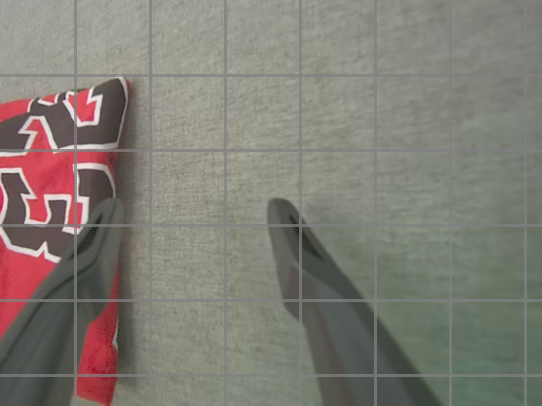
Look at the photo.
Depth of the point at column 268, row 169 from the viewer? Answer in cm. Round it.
13 centimetres

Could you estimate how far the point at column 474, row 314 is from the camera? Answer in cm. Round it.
11 centimetres

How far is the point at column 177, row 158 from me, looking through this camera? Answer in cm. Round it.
15 centimetres

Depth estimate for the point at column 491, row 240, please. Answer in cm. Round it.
11 centimetres

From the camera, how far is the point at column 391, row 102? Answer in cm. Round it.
12 centimetres

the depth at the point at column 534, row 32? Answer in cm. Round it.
11 centimetres

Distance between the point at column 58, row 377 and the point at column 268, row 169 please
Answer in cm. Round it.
9 centimetres

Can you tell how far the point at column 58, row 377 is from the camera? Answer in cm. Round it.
6 centimetres

